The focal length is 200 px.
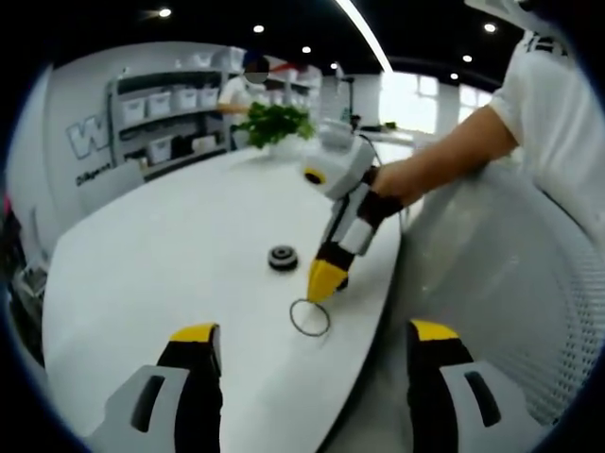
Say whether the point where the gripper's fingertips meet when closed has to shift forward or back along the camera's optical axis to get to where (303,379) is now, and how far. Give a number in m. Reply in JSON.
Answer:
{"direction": "forward", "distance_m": 0.033}

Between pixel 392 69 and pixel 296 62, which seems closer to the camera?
pixel 296 62

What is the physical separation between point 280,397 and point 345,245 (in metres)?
0.158

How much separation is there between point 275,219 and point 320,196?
0.501 ft

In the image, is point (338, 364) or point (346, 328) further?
point (346, 328)

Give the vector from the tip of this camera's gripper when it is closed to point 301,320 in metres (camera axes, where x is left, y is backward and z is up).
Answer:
(0.012, -0.094, -0.040)

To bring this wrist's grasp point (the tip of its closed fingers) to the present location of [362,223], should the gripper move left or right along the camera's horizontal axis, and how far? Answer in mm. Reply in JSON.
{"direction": "right", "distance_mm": 47}

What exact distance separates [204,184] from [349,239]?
0.652 metres

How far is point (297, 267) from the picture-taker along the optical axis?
0.285 metres

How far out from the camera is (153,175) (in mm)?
1904

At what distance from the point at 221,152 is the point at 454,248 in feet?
10.308

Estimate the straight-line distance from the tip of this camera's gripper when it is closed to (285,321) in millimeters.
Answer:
105

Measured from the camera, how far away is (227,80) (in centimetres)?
180.5

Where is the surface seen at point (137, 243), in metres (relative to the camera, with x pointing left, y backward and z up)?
(0.390, -0.333, -0.027)

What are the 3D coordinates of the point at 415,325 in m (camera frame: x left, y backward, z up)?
(-0.060, -0.094, -0.053)

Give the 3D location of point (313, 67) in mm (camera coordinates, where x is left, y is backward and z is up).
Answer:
(-101, -3532, 3853)

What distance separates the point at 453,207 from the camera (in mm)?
242

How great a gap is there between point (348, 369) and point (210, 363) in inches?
5.50

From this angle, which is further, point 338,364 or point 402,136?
point 402,136

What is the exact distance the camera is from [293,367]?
0.160 m

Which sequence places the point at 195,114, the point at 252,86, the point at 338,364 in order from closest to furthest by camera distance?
the point at 338,364 → the point at 252,86 → the point at 195,114

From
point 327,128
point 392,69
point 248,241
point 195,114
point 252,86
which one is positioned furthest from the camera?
point 392,69

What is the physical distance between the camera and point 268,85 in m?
2.816

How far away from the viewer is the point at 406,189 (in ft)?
0.723

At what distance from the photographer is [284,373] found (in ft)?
0.507

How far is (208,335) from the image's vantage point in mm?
85

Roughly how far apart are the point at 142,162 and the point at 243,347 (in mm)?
2251
